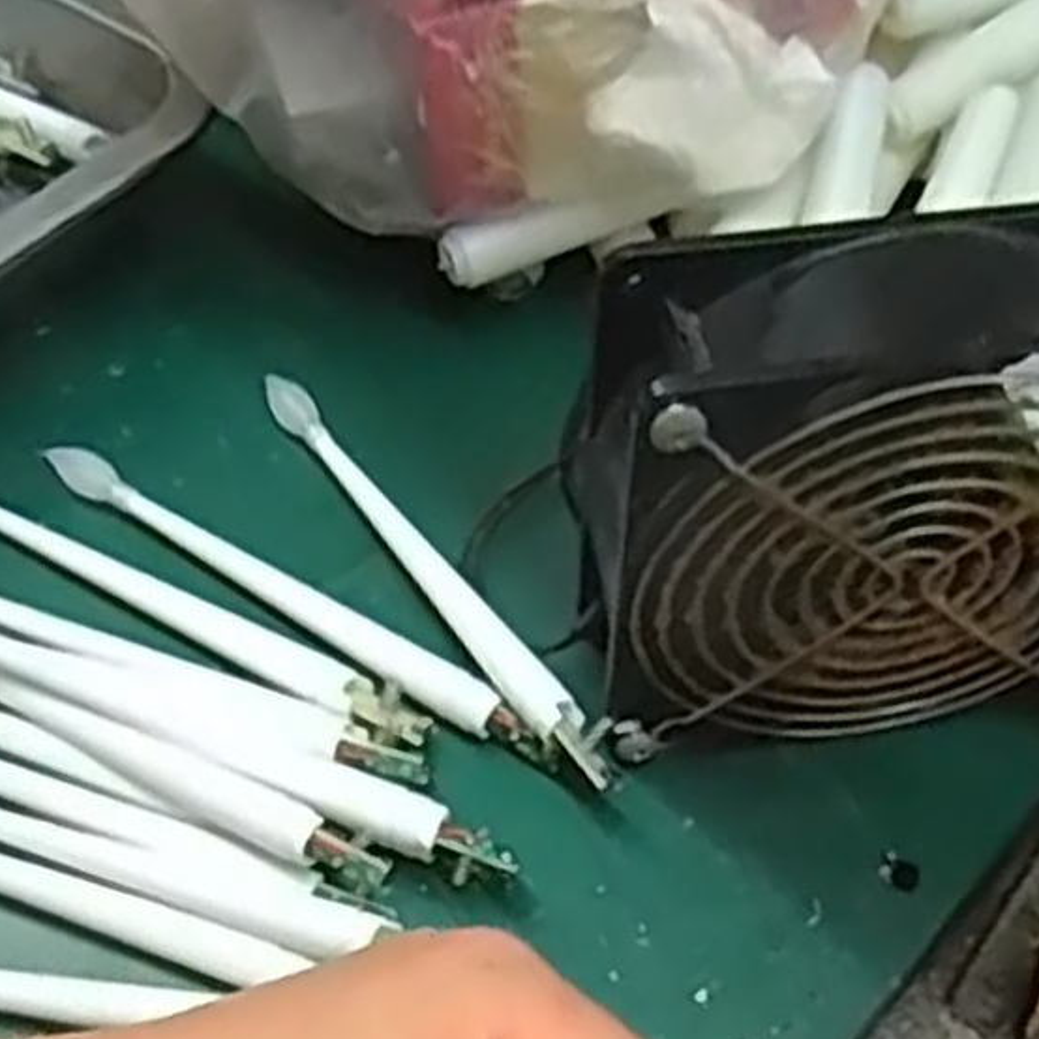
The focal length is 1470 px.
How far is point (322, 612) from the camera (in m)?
0.35
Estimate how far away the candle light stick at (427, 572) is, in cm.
35.7
